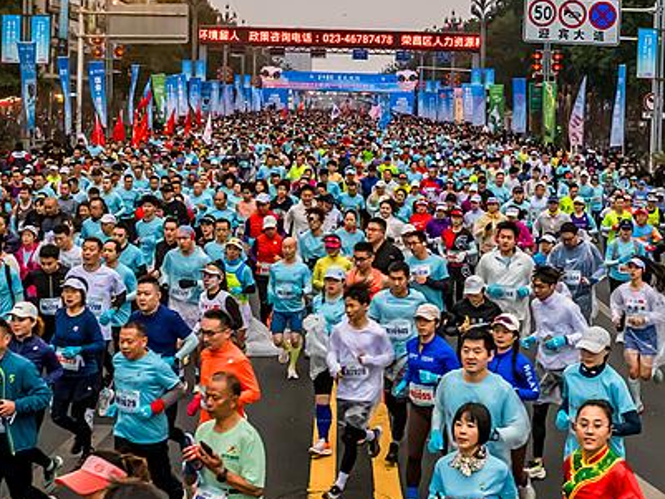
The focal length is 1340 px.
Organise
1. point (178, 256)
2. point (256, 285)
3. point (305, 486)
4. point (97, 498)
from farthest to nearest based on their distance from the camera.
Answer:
point (256, 285)
point (178, 256)
point (305, 486)
point (97, 498)

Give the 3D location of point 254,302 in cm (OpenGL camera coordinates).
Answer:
(-96, -66, -1664)

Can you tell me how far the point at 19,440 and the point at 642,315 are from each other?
5691 millimetres

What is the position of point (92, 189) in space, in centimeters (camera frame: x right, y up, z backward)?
(-412, 102, -2311)

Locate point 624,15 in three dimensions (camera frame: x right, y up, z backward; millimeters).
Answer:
(15187, 12161, -69489)

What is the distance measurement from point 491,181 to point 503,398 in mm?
19257

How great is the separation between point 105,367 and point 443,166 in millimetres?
23386

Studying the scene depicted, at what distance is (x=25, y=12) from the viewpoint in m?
51.2

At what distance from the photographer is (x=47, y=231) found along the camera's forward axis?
17971mm

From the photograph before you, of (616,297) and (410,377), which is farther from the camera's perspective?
(616,297)

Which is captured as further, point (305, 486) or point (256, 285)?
point (256, 285)

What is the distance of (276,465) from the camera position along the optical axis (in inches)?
429

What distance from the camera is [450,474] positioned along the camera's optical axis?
6291 millimetres

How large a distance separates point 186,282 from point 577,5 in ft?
90.7

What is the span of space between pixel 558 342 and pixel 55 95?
210 feet

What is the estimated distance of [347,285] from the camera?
10.1 metres

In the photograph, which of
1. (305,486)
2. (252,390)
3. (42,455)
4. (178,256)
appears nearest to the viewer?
(252,390)

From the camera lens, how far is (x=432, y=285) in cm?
1272

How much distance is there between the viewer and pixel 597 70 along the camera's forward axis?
73.3m

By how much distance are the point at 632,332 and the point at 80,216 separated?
9644 mm

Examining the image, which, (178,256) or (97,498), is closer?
(97,498)

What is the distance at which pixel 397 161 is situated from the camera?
3539 cm

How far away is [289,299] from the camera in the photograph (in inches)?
529
